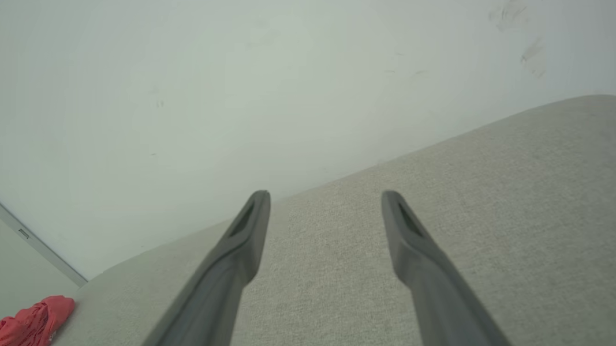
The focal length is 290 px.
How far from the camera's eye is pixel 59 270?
97.9 cm

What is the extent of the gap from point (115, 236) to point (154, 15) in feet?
2.22

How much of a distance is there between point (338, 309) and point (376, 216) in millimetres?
125

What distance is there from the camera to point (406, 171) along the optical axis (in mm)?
397

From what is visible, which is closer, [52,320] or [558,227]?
[558,227]

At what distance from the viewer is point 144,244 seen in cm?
89.9

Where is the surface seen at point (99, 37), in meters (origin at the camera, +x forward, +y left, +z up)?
(0.623, 0.451, 0.294)

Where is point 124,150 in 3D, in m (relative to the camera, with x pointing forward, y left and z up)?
(0.745, 0.472, 0.057)

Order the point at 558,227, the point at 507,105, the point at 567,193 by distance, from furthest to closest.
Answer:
1. the point at 507,105
2. the point at 567,193
3. the point at 558,227

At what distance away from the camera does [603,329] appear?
0.15 m

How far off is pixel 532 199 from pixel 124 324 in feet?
1.74

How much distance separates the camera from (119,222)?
0.87 metres

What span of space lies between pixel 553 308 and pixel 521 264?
39mm

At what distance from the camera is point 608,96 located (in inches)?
13.88

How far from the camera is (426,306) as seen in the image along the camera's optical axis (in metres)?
0.07

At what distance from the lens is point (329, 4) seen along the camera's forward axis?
536 mm

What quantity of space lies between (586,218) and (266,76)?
0.57m

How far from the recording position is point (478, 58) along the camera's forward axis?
1.761 ft

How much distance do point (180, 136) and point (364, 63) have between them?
1.519 ft

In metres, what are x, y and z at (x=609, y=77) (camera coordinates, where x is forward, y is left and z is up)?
(0.512, -0.608, 0.194)

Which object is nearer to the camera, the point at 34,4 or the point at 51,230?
the point at 34,4

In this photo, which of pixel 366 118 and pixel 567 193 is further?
pixel 366 118

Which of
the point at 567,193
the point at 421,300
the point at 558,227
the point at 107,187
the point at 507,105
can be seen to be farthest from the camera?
the point at 107,187
